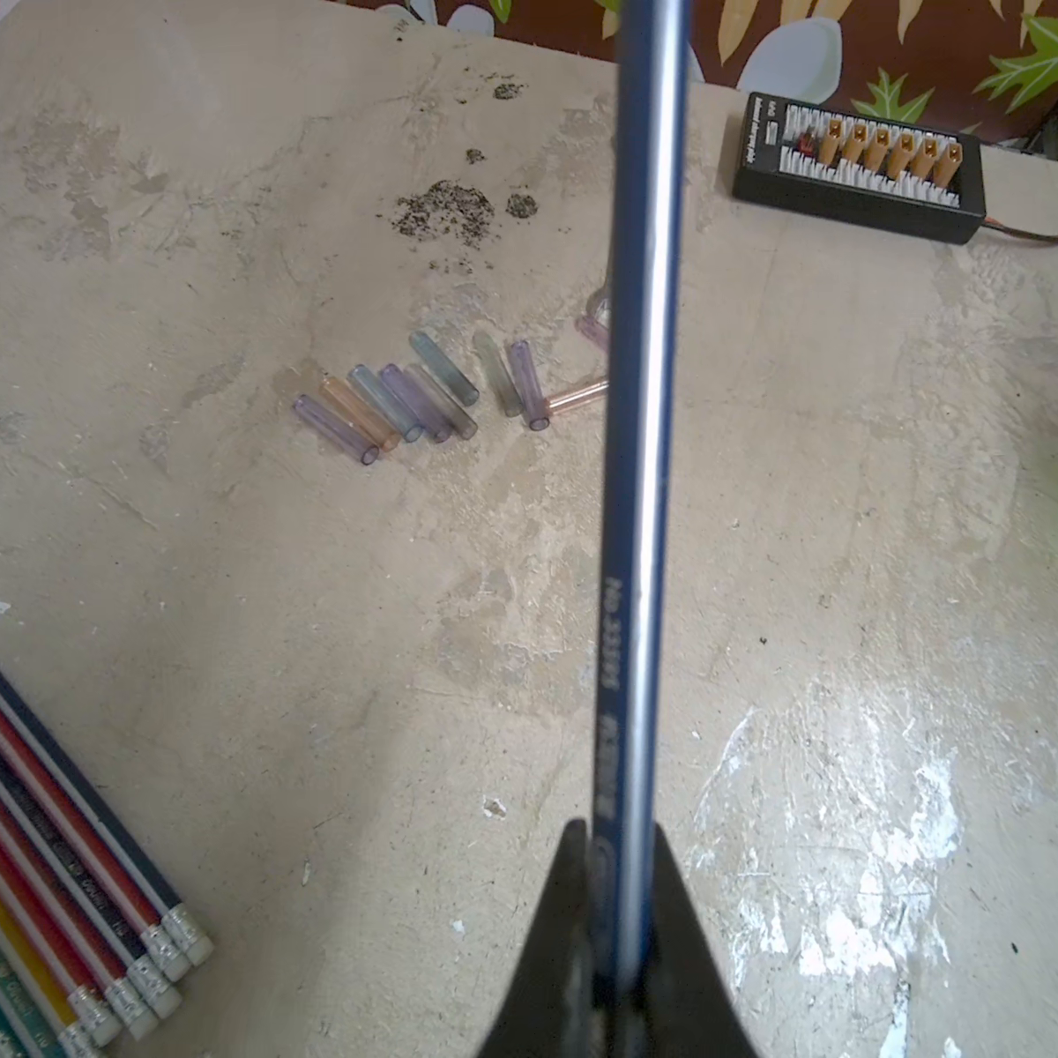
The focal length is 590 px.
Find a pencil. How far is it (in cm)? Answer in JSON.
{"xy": [194, 942], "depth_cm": 20.9}
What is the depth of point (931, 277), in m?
0.343
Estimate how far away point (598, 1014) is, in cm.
6.8
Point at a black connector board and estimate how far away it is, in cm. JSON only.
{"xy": [805, 148], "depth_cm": 34.9}
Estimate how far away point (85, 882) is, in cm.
21.3
